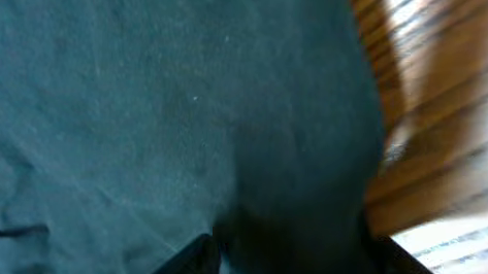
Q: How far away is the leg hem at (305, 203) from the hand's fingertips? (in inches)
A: 0.6 inches in a straight line.
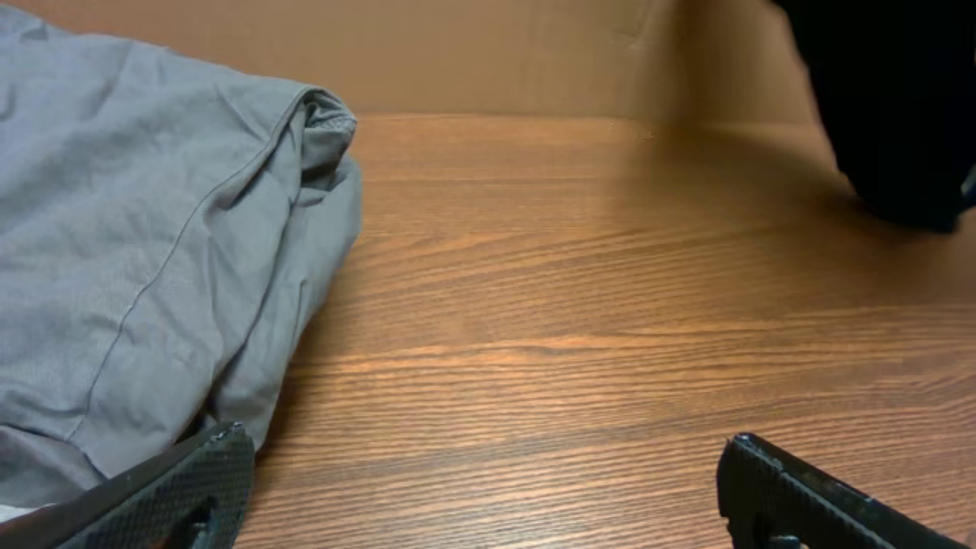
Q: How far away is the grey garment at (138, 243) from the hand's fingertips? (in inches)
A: 6.6 inches in a straight line.
